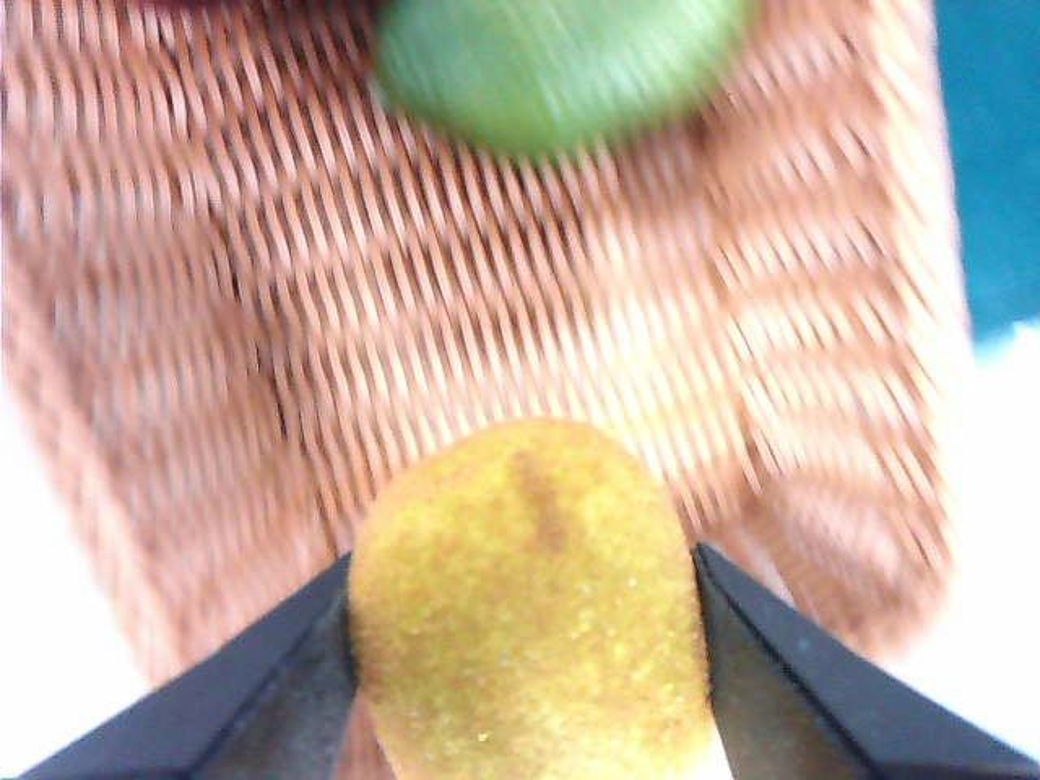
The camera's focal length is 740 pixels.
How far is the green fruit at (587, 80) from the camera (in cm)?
16.8
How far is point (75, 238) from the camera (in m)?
0.17
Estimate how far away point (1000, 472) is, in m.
0.24
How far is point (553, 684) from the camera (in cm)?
8.9
